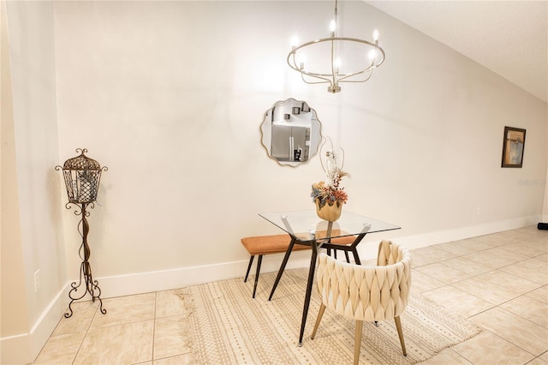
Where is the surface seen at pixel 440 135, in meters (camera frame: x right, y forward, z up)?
(2.38, 3.92, 0.67)

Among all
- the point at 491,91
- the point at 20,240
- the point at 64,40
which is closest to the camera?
the point at 20,240

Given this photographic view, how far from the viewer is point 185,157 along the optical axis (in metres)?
2.52

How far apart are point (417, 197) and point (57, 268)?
4.04 metres

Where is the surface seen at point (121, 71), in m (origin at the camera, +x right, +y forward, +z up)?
(-1.27, 2.27, 0.92)

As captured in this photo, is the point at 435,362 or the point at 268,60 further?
the point at 268,60

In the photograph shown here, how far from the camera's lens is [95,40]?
2.18 m

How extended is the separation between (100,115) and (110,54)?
1.64ft

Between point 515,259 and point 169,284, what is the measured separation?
4216 millimetres

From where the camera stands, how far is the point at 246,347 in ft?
5.86

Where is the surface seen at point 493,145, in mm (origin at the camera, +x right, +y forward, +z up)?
(3613, 4508, 613)

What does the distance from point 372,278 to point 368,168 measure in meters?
2.15

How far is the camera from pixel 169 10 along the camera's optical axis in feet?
7.75

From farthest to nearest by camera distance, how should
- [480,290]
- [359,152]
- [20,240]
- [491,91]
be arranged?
1. [491,91]
2. [359,152]
3. [480,290]
4. [20,240]

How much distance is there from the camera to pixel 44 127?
1.90m

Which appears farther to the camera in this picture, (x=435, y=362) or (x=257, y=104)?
(x=257, y=104)

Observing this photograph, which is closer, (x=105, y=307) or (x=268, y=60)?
(x=105, y=307)

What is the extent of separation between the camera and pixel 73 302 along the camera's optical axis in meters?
2.25

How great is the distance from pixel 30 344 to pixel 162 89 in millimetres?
1982

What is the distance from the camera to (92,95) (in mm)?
2205

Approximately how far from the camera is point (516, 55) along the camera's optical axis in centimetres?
374

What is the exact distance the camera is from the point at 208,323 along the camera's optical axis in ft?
6.65

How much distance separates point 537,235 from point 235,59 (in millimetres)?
5758
